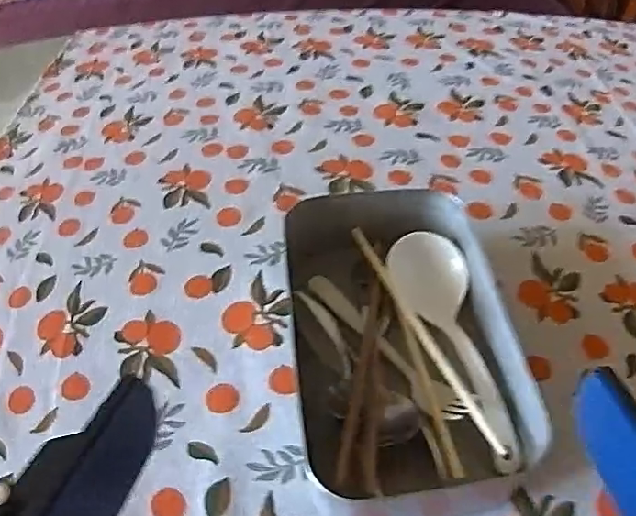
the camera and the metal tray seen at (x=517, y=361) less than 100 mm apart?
No

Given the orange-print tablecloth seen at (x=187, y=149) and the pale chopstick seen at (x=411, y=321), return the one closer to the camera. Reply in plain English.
Of the orange-print tablecloth seen at (x=187, y=149) and the pale chopstick seen at (x=411, y=321), the camera is closer to the pale chopstick.

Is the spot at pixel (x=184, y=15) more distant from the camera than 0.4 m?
Yes

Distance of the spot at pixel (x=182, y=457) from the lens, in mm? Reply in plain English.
The estimated depth of the spot at pixel (x=182, y=457) from the camera is 310 mm.

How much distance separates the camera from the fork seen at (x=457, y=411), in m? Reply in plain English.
Seen from the camera, the fork seen at (x=457, y=411) lies at a depth of 0.304 m.

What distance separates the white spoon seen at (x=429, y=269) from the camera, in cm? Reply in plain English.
From where the picture was taken, the white spoon seen at (x=429, y=269) is about 37.4 cm away.

